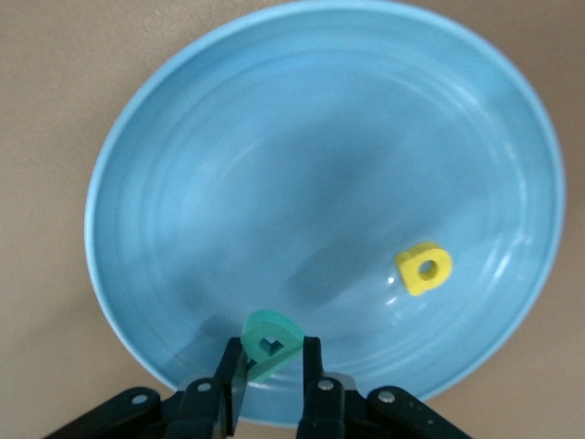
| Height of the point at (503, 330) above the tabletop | 2.7 centimeters |
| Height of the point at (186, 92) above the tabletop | 1.5 centimeters |
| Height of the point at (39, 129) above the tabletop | 0.0 centimeters |
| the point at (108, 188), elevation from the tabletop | 2.1 centimeters |
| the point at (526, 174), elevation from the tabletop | 2.0 centimeters |
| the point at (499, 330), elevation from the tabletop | 2.5 centimeters |
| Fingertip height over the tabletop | 2.6 centimeters |
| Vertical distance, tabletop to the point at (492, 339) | 2.6 centimeters |
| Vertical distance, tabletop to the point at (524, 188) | 2.0 centimeters |
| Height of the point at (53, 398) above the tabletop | 0.0 centimeters |
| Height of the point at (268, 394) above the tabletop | 1.8 centimeters |
